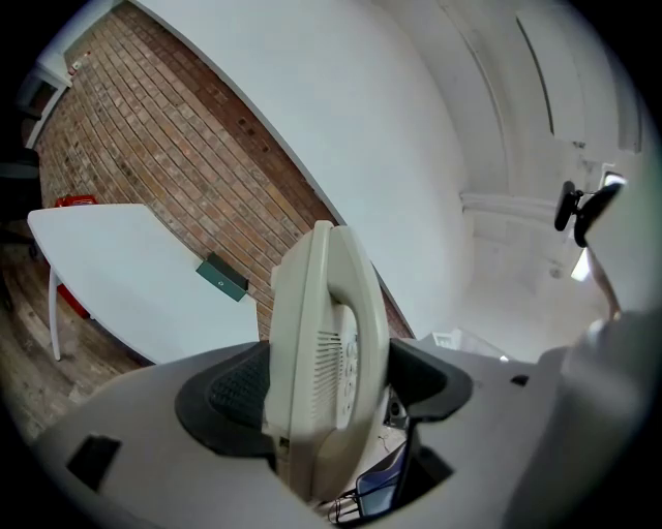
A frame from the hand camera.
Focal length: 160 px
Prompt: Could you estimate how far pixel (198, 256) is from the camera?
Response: 0.654m

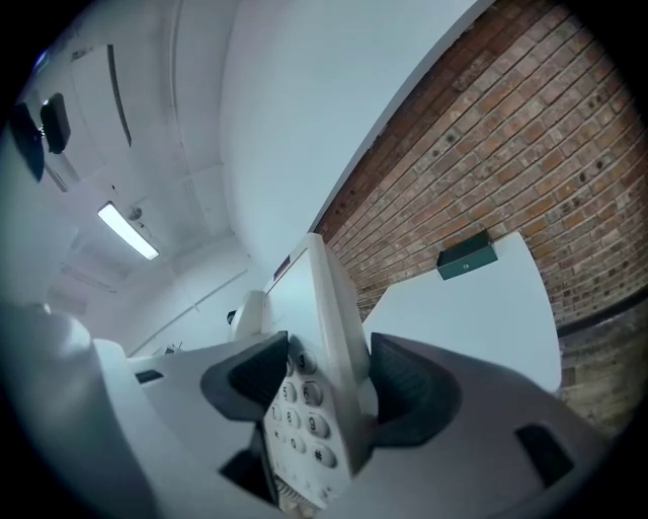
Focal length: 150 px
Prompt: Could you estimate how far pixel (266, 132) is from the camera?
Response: 0.793m

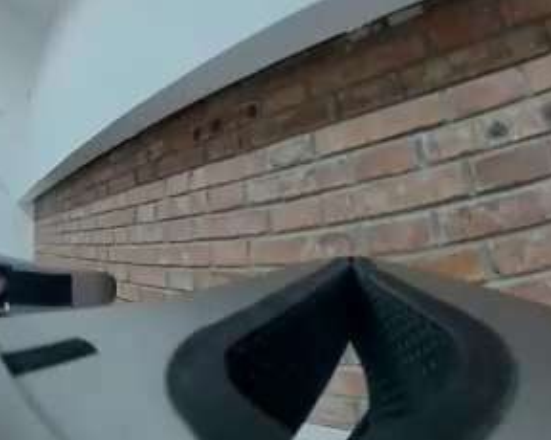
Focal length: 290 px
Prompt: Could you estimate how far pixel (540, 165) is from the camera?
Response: 0.282m

